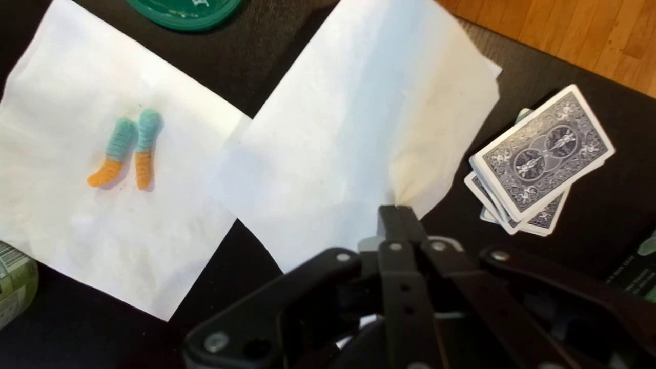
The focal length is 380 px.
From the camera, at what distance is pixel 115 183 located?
26.4cm

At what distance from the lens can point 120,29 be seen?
246 mm

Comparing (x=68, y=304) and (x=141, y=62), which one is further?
(x=68, y=304)

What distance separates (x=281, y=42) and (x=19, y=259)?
0.229 metres

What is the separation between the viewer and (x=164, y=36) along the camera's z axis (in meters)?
0.250

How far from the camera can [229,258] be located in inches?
11.29

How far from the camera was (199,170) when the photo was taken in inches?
10.58

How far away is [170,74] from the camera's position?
0.834 feet

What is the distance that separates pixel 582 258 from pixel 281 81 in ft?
0.956

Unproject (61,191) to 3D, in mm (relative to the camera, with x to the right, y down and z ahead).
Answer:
(-186, 3, 260)

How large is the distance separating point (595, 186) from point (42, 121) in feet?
1.371

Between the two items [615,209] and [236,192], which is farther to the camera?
[615,209]

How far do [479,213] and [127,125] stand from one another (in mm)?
269

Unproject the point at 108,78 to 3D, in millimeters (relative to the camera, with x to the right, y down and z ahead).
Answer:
(-148, -73, 251)

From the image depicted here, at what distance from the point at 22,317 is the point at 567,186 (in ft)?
1.421

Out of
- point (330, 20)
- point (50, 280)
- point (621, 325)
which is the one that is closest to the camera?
point (621, 325)

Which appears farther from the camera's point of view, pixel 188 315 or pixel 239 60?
pixel 188 315

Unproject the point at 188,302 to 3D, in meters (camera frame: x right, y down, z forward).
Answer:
(-0.110, 0.089, 0.291)

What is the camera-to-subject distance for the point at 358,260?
0.118 m

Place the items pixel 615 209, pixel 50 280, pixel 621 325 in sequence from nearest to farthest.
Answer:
pixel 621 325, pixel 50 280, pixel 615 209

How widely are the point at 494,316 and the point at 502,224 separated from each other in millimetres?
236

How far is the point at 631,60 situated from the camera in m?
1.120

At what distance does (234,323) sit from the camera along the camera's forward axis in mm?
91
